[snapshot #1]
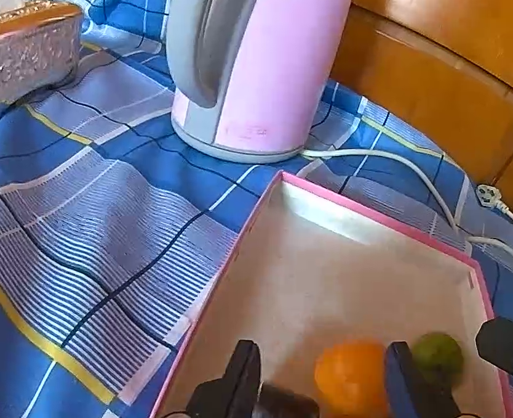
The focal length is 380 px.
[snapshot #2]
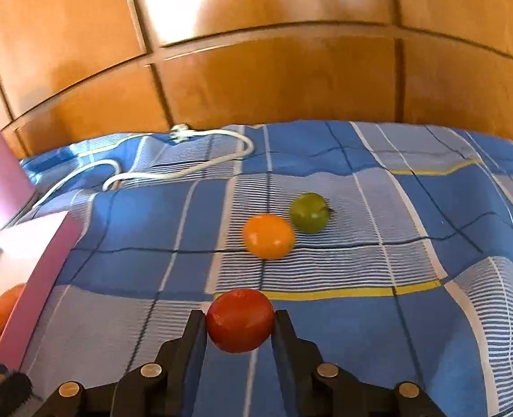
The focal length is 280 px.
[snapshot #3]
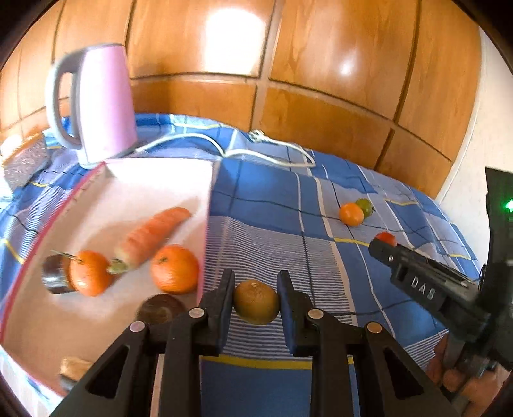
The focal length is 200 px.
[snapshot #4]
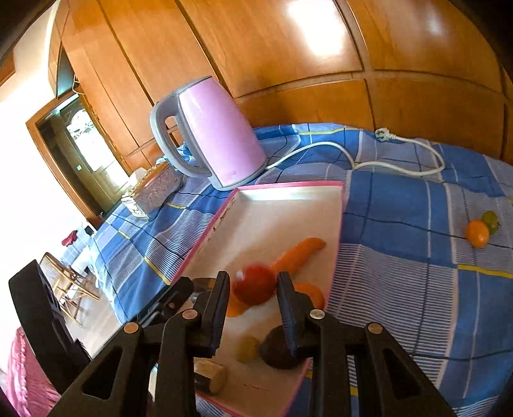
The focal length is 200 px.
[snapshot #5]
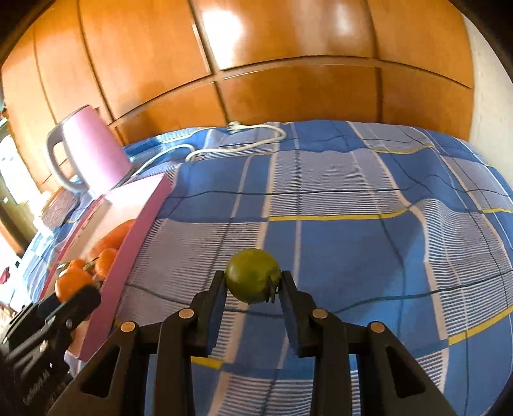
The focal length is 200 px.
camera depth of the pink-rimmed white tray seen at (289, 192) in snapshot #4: 12 inches
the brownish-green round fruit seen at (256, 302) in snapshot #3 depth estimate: 4 inches
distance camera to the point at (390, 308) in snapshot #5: 4 inches
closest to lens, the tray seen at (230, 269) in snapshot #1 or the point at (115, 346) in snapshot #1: the point at (115, 346) in snapshot #1
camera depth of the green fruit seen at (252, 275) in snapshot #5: 4 inches
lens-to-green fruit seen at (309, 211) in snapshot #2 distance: 8 inches
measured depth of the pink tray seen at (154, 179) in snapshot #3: 10 inches
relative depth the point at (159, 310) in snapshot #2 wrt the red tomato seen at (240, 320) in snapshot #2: 3 inches
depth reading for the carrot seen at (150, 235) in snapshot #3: 6 inches
